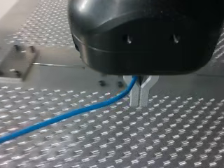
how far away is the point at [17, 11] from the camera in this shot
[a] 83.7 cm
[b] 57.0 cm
b
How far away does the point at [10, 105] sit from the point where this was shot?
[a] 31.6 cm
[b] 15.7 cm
a
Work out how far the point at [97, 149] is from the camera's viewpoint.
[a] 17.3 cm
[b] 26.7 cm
b
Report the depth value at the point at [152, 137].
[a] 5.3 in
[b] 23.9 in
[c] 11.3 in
c
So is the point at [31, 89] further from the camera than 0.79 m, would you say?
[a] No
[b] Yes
a
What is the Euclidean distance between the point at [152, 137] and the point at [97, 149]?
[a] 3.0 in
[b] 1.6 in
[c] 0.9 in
a
